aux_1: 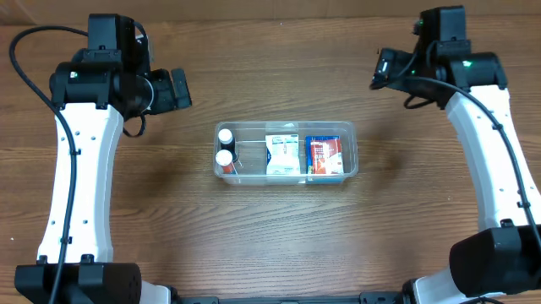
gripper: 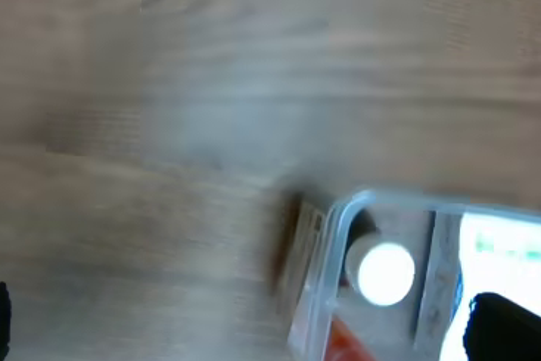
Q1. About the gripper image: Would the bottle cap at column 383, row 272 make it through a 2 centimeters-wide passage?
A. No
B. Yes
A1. A

